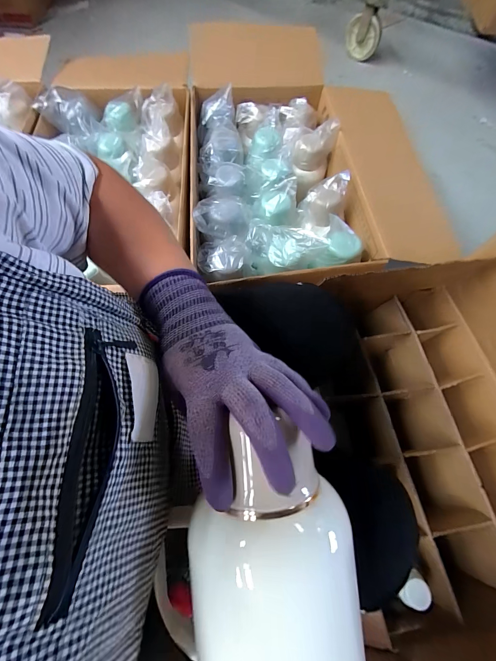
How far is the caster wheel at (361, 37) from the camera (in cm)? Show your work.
Opposite edges: (372, 6), (356, 61)
Actual span: about 27.2 cm
Span in pixels = sqrt((372 - 356)^2 + (61 - 6)^2) = 57 px
Focal length: about 280 px
Distance = focal length * actual span / span in pixels = 280 * 27.2 / 57 = 133.6 cm
